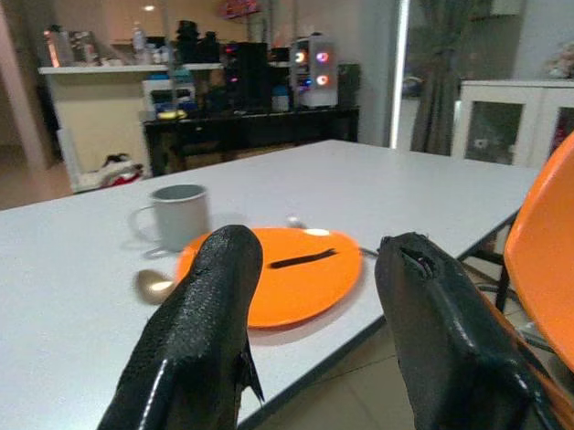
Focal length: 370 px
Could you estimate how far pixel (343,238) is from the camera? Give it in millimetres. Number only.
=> 495
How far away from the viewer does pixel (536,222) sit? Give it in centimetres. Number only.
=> 19.4
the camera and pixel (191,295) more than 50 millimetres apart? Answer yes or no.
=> Yes.
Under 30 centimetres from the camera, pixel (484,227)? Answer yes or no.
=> No.
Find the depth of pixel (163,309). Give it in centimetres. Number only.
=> 6.8
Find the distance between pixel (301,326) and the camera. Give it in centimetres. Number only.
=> 35.7
